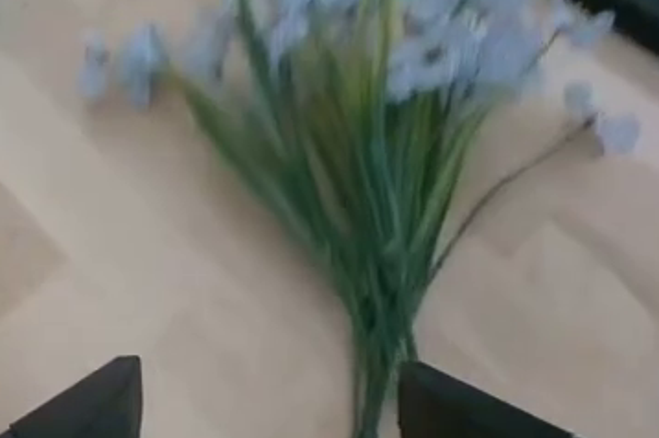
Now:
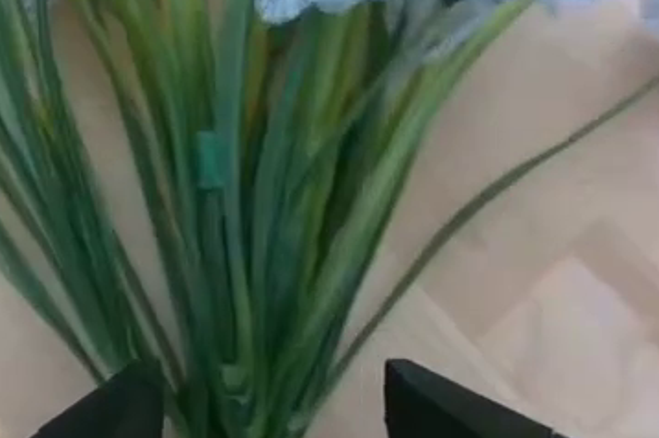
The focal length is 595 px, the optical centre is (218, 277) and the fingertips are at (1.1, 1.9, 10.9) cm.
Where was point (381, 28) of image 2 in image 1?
[438, 105]
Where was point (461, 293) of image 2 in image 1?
[492, 236]
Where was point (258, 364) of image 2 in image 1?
[402, 242]
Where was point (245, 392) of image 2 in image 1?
[398, 255]
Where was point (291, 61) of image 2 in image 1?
[400, 122]
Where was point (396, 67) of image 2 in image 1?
[448, 122]
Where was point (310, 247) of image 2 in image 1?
[417, 197]
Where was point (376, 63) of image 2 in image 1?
[436, 122]
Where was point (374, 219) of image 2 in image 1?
[446, 188]
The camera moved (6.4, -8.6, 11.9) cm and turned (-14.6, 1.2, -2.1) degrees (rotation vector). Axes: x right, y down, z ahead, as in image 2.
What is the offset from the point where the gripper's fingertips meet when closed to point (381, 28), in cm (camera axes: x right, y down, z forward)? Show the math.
In image 1: (438, 105)
Lens distortion: small
Corrected for the turn = (438, 105) rotated by (14.6, -1.2, 2.1) degrees = (458, -65)
Parallax in y = -65 - 28 = -93 px
Pixels from centre = -65 - 277 = -342 px
Depth = (focal length * move down - pixels from centre * move ahead) / parallax = (595 * (-8.6) - (-342) * 11.9) / (-93) = (-5117 - (-4069.8)) / (-93) = -1047.2 / (-93) = 11.3 cm
Right of the camera = (x - centre x) * depth / focal length = (381 - 218) * 11.3 / 595 = 3.1 cm
Down from the camera = (y - centre y) * depth / focal length = (28 - 277) * 11.3 / 595 = -4.7 cm
From the fingertips = (right, down, depth) - fingertips = (3.1, -4.7, 11.3) - (1.1, 1.9, 10.9) = (2.0, -6.6, 0.4) cm
Between the fingers? no
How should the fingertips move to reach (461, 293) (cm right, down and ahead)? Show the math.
In image 1: (492, 236)
Lens distortion: small
Corrected for the turn = (492, 236) rotated by (14.6, -1.2, 2.1) degrees = (494, 89)
Parallax in y = 89 - 293 = -204 px
Pixels from centre = 89 - 277 = -188 px
Depth = (focal length * move down - pixels from centre * move ahead) / parallax = (595 * (-8.6) - (-188) * 11.9) / (-204) = (-5117 - (-2237.2)) / (-204) = -2879.8 / (-204) = 14.1 cm
Right of the camera = (x - centre x) * depth / focal length = (461 - 218) * 14.1 / 595 = 5.8 cm
Down from the camera = (y - centre y) * depth / focal length = (293 - 277) * 14.1 / 595 = 0.4 cm
From the fingertips = (right, down, depth) - fingertips = (5.8, 0.4, 14.1) - (1.1, 1.9, 10.9) = (4.7, -1.5, 3.2) cm
Between the fingers? no
